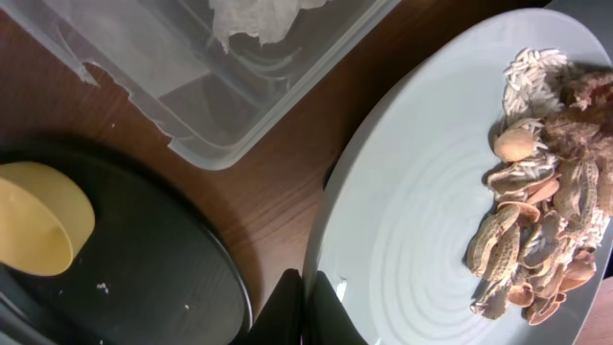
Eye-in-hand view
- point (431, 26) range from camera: 7.9 in
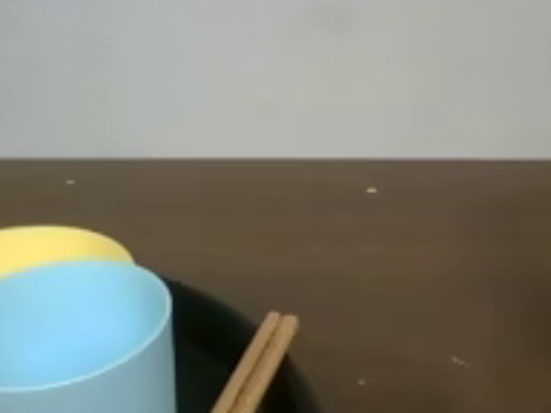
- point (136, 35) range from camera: 24.7 in
